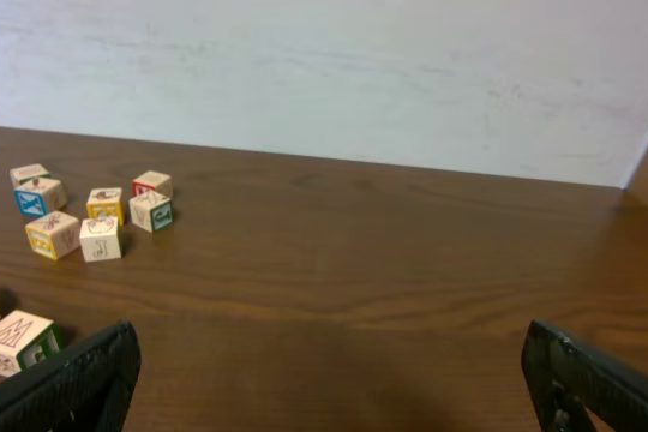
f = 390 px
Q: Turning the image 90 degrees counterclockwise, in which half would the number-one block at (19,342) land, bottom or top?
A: Bottom
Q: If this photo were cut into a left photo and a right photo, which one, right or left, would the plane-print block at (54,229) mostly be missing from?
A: Right
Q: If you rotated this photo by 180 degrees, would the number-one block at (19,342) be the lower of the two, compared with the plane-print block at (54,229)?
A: No
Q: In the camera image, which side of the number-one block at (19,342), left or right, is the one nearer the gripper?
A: Right
